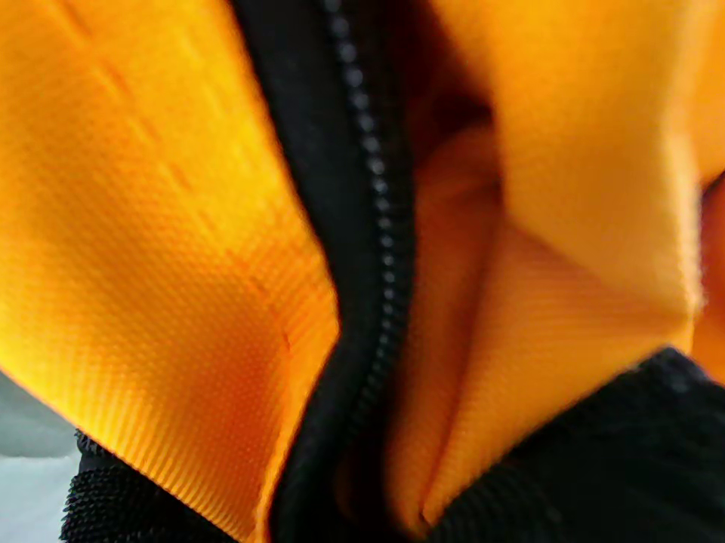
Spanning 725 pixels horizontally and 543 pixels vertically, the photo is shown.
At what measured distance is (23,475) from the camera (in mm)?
435

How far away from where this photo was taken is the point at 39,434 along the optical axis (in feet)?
1.47

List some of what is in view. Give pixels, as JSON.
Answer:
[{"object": "black zipper", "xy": [372, 226]}]

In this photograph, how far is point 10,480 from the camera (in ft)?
1.40

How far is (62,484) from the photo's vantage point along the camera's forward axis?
0.46m

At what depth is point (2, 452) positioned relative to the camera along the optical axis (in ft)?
1.39
